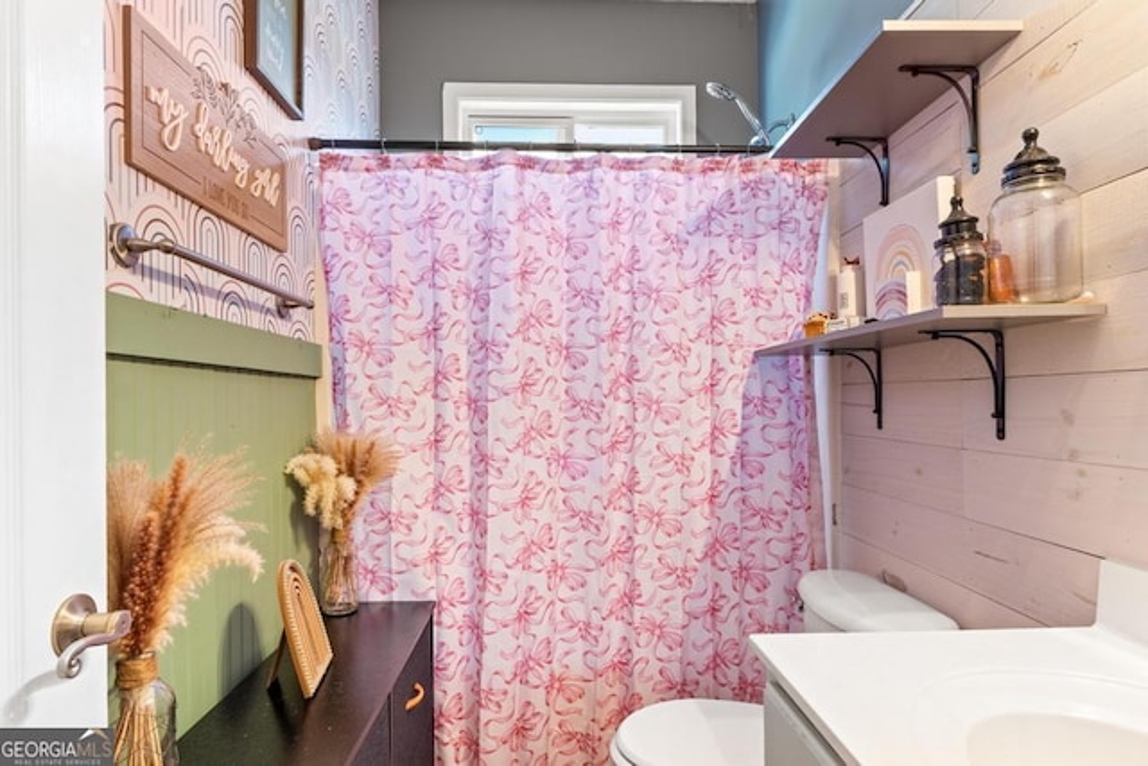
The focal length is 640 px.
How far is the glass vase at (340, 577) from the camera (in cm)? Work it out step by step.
Edges: (330, 530), (335, 616)
Physical size ≈ 21.7 cm
Size in the image = √((335 − 330)² + (616 − 530)²) = 86 px
Distance from the camera = focal length × physical size ÷ size in the image = 640 × 21.7 ÷ 86 = 161.5 cm
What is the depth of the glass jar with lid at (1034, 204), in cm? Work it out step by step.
Edges: (1033, 127), (1032, 302)
Physical size ≈ 26.7 cm
Size in the image = √((1033 − 1032)² + (302 − 127)²) = 175 px
Distance from the camera = focal length × physical size ÷ size in the image = 640 × 26.7 ÷ 175 = 97.6 cm
